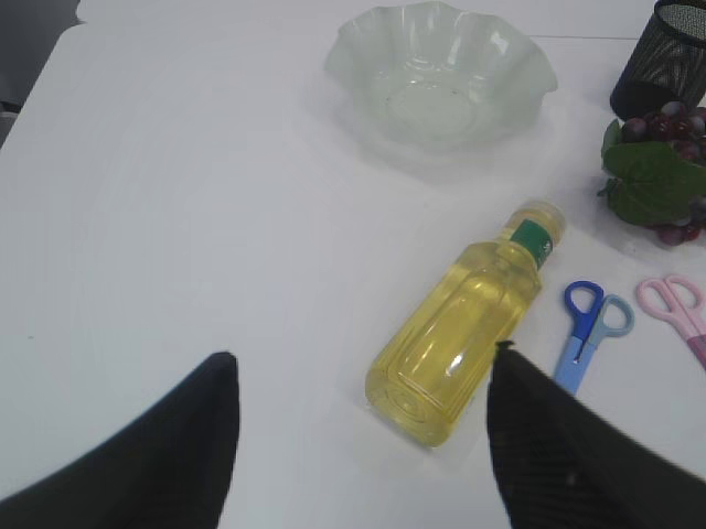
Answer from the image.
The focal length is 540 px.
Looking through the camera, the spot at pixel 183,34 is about 62.9 cm away.
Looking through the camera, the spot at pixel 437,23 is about 58.3 cm away.
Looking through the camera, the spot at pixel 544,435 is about 8.8 cm away.
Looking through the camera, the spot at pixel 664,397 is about 37.8 cm away.
